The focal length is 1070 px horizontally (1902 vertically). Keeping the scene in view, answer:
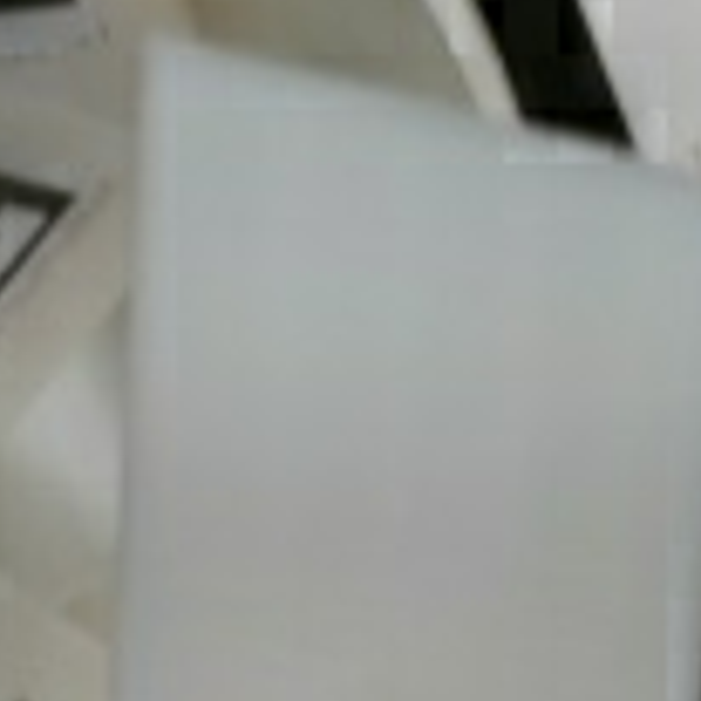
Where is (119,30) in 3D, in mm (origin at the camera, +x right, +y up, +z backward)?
(-25, 20, -118)

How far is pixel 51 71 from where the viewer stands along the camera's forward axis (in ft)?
0.325

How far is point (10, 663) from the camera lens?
137 millimetres

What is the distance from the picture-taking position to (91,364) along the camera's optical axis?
16.3 centimetres

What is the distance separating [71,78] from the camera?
10.3cm

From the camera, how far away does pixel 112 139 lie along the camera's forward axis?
110mm

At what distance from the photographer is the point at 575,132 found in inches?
6.03

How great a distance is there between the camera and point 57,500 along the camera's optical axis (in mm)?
167

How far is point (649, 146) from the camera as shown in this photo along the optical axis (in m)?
0.124

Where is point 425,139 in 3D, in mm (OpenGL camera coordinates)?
(4, 7, -59)

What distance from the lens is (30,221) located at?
10.9cm

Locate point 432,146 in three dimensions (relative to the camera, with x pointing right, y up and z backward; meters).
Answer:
(0.005, 0.006, -0.059)
